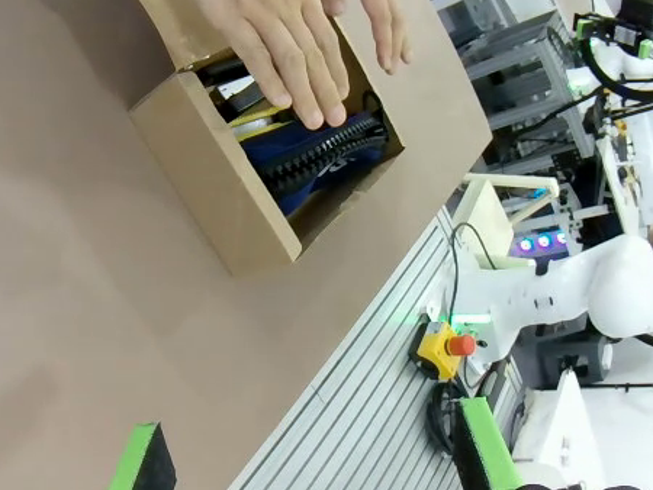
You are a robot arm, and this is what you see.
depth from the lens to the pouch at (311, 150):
44.8 cm.
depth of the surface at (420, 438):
89.8 cm.
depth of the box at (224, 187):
42.7 cm.
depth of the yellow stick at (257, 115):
53.9 cm.
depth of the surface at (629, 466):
233.5 cm.
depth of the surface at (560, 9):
196.0 cm.
